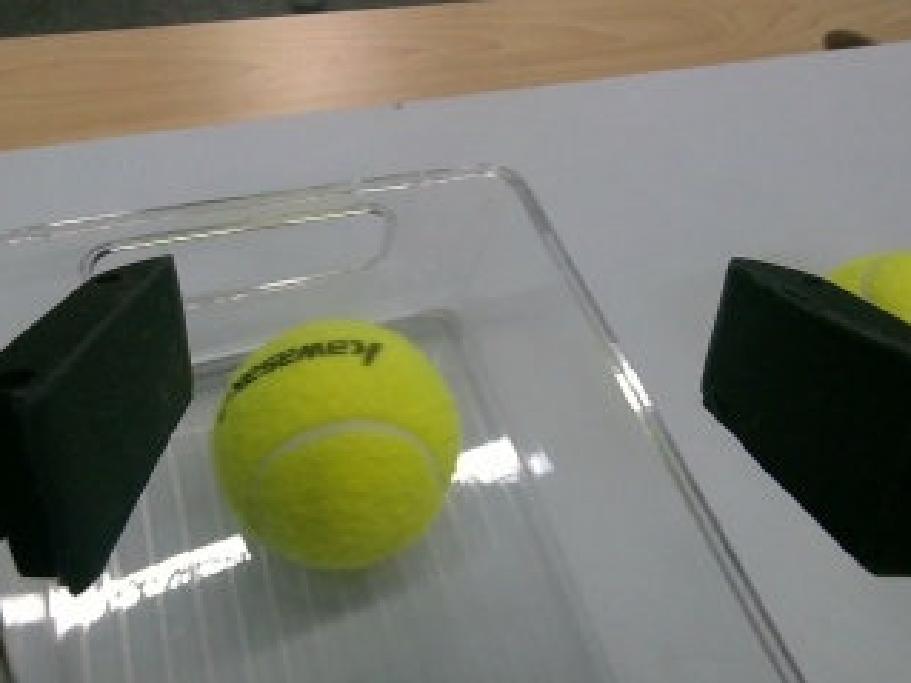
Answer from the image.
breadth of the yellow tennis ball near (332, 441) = 6 cm
